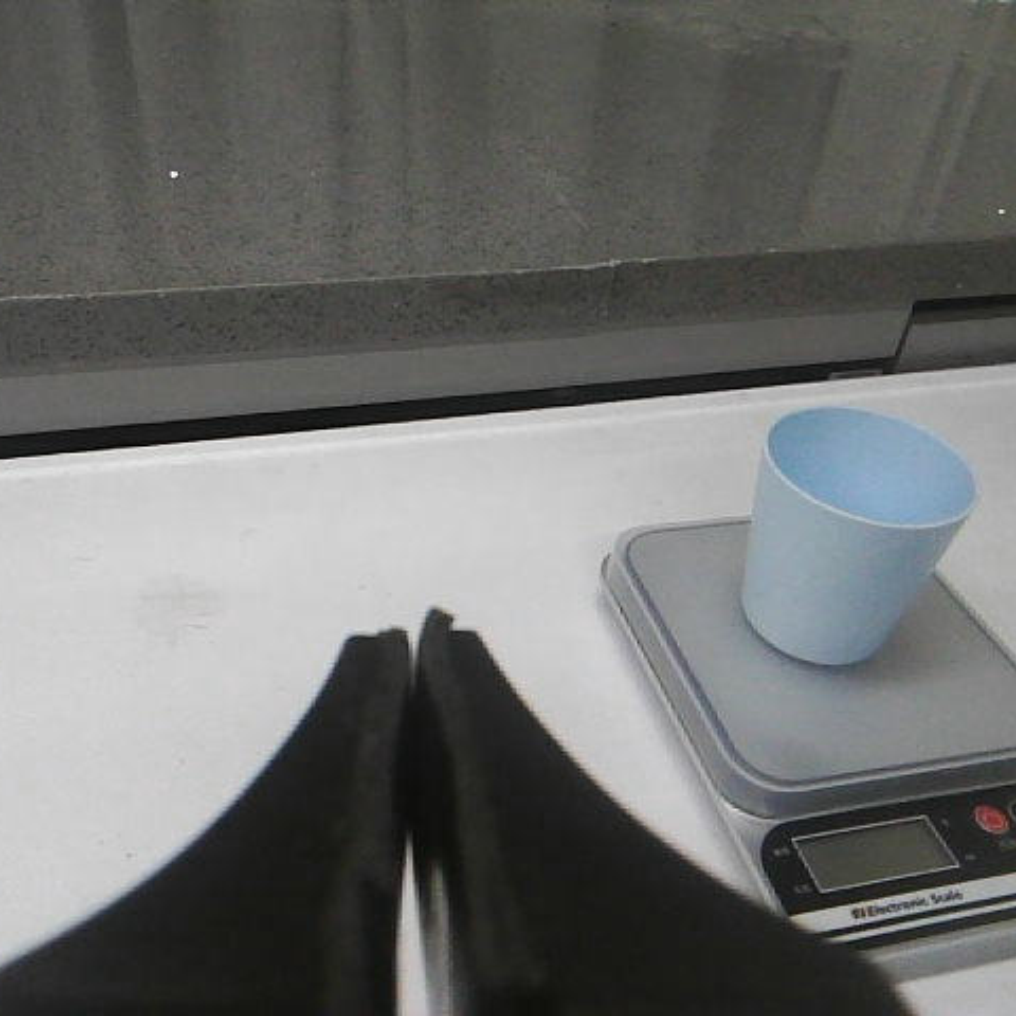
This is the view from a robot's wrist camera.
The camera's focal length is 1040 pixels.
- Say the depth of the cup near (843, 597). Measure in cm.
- about 38.8 centimetres
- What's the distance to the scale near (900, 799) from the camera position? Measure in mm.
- about 387 millimetres
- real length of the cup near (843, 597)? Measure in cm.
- about 9.9 centimetres
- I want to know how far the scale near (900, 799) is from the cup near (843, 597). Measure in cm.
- about 7.7 centimetres
